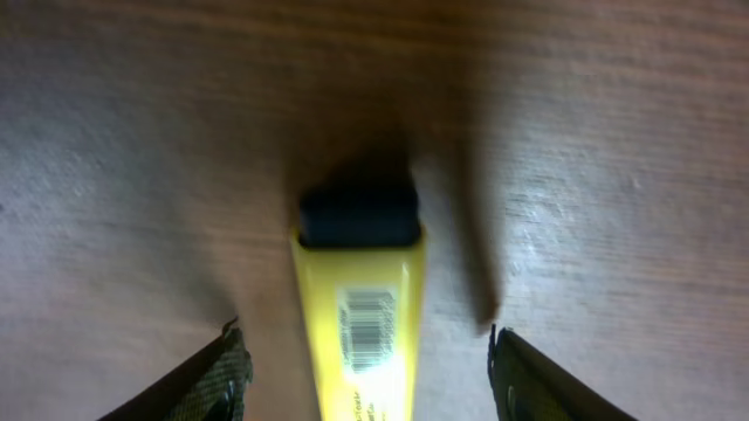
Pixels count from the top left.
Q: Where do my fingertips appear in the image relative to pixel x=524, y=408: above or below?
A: The fingertips appear above pixel x=524, y=408 in the image.
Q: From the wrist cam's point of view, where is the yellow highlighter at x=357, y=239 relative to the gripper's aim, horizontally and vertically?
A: 0.002 m to the left and 0.036 m up in the end effector's frame.
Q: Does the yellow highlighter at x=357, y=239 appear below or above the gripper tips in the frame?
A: In the frame, the yellow highlighter at x=357, y=239 is above the gripper tips.
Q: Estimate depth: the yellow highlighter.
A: Around 0.071 m.
